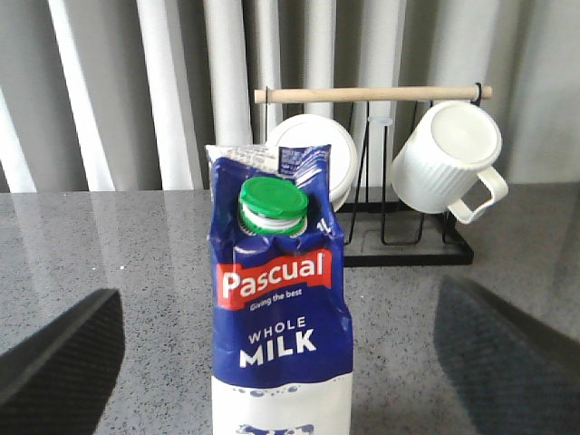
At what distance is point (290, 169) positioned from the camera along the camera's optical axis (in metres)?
0.224

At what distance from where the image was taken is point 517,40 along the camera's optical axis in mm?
631

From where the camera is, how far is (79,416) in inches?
3.01

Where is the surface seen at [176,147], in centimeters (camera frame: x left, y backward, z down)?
(15.9, -62.1, -7.0)

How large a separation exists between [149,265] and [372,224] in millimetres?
268

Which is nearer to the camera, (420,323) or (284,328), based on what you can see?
(284,328)

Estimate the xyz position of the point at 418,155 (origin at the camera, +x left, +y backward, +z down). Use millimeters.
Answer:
(-122, -427, -40)

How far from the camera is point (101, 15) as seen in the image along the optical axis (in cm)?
55.8

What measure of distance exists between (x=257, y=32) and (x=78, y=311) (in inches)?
20.67

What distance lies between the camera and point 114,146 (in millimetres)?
620

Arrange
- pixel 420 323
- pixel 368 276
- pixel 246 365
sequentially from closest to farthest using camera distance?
pixel 246 365, pixel 420 323, pixel 368 276

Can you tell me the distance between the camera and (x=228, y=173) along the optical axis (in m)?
0.207

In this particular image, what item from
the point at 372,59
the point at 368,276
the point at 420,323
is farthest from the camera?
the point at 372,59

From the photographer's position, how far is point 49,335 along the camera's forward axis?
0.076 metres

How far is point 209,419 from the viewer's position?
312mm

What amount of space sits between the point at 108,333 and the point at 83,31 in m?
0.560

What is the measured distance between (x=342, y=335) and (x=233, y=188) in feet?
0.278

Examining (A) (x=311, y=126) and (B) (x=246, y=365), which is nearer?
(B) (x=246, y=365)

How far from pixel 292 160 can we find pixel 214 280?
0.251 ft

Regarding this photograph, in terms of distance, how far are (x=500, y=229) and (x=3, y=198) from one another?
0.670m

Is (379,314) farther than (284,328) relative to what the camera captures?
Yes

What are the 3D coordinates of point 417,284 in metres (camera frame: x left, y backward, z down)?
(-0.129, -0.452, 0.088)

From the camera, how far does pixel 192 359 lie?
36.1 cm
